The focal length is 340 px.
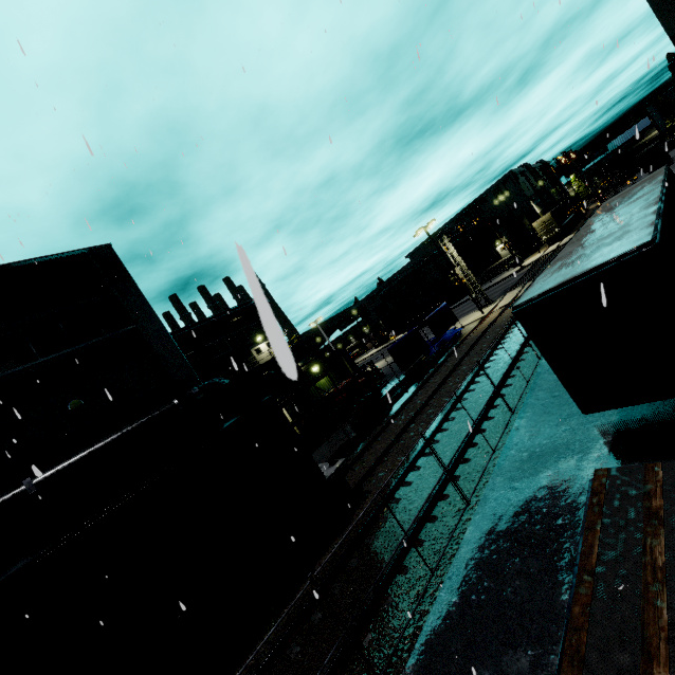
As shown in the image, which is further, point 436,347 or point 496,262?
point 496,262

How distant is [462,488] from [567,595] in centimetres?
364

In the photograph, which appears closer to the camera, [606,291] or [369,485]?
[606,291]

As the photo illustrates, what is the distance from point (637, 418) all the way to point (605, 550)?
18.9 ft

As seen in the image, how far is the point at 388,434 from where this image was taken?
16.9m

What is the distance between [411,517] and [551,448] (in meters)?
4.25

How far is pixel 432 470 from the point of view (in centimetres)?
1103

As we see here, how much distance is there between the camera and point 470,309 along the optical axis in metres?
42.2

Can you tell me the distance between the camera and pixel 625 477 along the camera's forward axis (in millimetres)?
4872

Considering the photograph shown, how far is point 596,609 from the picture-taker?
3.62 metres

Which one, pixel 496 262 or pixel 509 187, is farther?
pixel 509 187

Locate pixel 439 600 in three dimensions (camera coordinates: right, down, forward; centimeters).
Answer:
(198, 510, 656)

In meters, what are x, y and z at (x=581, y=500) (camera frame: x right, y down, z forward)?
(5.08, 3.41, 7.05)

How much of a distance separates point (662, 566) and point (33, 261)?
19700mm

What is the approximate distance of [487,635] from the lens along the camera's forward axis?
5616mm

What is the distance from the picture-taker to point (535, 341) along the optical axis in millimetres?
7525

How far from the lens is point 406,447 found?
1423 centimetres

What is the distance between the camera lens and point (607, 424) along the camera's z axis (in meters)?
8.64

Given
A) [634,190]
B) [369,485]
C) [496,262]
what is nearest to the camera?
[369,485]

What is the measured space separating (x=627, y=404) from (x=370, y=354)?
6388 centimetres

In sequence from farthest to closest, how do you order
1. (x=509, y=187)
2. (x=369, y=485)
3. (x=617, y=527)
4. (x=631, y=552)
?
(x=509, y=187)
(x=369, y=485)
(x=617, y=527)
(x=631, y=552)

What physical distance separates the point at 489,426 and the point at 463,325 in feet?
75.2

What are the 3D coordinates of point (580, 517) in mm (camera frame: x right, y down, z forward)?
(4811, 3578, 6711)
